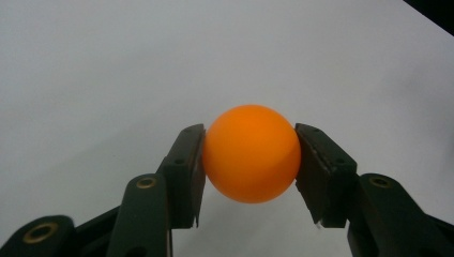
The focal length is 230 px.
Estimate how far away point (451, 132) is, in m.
0.258
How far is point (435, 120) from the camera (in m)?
0.261
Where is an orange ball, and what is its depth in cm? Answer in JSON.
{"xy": [251, 153], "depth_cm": 7.6}
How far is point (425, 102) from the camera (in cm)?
27.2
